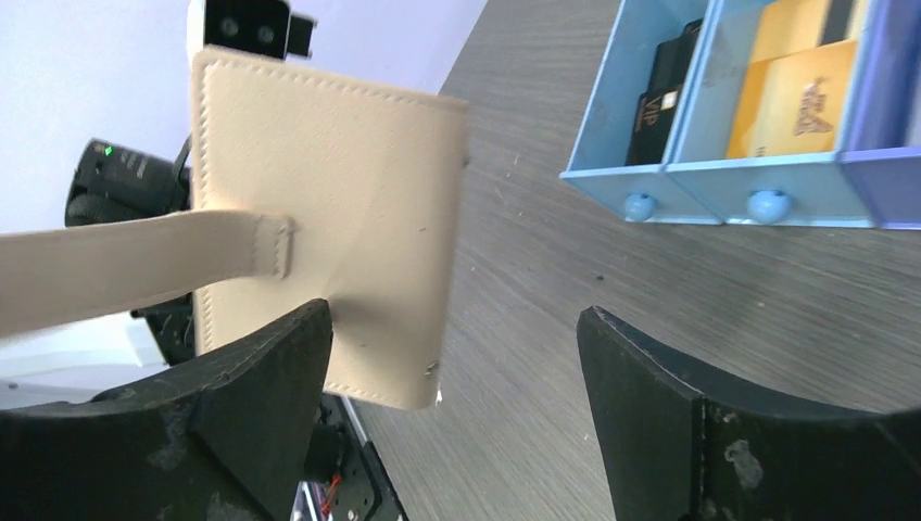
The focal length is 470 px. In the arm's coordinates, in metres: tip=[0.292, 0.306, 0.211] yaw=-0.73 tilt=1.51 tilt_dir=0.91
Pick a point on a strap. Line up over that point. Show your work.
Strap: at (120, 266)
Spot straight below the gripper: (716, 426)
Offset right in the image ≈ -0.030 m
Offset up in the image ≈ -0.005 m (measured parallel to the ground, though from here the point appears above the landing spot)
Image right, in the arm's axes = (cos(yaw), sin(yaw)) = (cos(-0.73), sin(-0.73)) = (0.745, -0.667)
Image up, in the arm's axes = (-sin(yaw), cos(yaw)) = (0.667, 0.745)
Move = offset right * image right + offset up * image up = -0.030 * (0.745, -0.667) + (-0.005) * (0.667, 0.745) = (-0.026, 0.016) m
New position = tip + move = (0.292, 0.306) + (-0.026, 0.016) = (0.266, 0.322) m
Distance to move = sqrt((-0.026)^2 + 0.016^2) = 0.031 m
Lined up already (within 0.02 m)? 0.031 >= 0.02, so no
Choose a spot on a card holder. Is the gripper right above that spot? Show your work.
Card holder: at (336, 206)
Spot straight below the gripper: (716, 426)
Offset right in the image ≈ -0.010 m
Offset up in the image ≈ 0.027 m
Image right, in the arm's axes = (cos(yaw), sin(yaw)) = (cos(-0.73), sin(-0.73)) = (0.745, -0.667)
Image up, in the arm's axes = (-sin(yaw), cos(yaw)) = (0.667, 0.745)
Move = offset right * image right + offset up * image up = -0.010 * (0.745, -0.667) + 0.027 * (0.667, 0.745) = (0.011, 0.027) m
New position = tip + move = (0.292, 0.306) + (0.011, 0.027) = (0.303, 0.333) m
Distance to move = sqrt(0.011^2 + 0.027^2) = 0.029 m
Lined up (within 0.02 m)? 0.029 >= 0.02, so no
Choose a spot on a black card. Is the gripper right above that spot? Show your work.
Black card: at (663, 103)
Spot straight below the gripper: (716, 426)
Offset right in the image ≈ 0.041 m (measured parallel to the ground, though from here the point appears left of the landing spot)
Offset up in the image ≈ 0.203 m
Image right, in the arm's axes = (cos(yaw), sin(yaw)) = (cos(-0.73), sin(-0.73)) = (0.745, -0.667)
Image up, in the arm's axes = (-sin(yaw), cos(yaw)) = (0.667, 0.745)
Move = offset right * image right + offset up * image up = 0.041 * (0.745, -0.667) + 0.203 * (0.667, 0.745) = (0.166, 0.124) m
New position = tip + move = (0.292, 0.306) + (0.166, 0.124) = (0.458, 0.430) m
Distance to move = sqrt(0.166^2 + 0.124^2) = 0.207 m
Lined up (within 0.02 m)? 0.207 >= 0.02, so no
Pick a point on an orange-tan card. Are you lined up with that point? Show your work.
Orange-tan card: at (787, 92)
Spot straight below the gripper: (716, 426)
Offset right in the image ≈ 0.103 m
Offset up in the image ≈ 0.155 m
Image right, in the arm's axes = (cos(yaw), sin(yaw)) = (cos(-0.73), sin(-0.73)) = (0.745, -0.667)
Image up, in the arm's axes = (-sin(yaw), cos(yaw)) = (0.667, 0.745)
Move = offset right * image right + offset up * image up = 0.103 * (0.745, -0.667) + 0.155 * (0.667, 0.745) = (0.180, 0.047) m
New position = tip + move = (0.292, 0.306) + (0.180, 0.047) = (0.472, 0.353) m
Distance to move = sqrt(0.180^2 + 0.047^2) = 0.186 m
Lined up (within 0.02 m)? 0.186 >= 0.02, so no
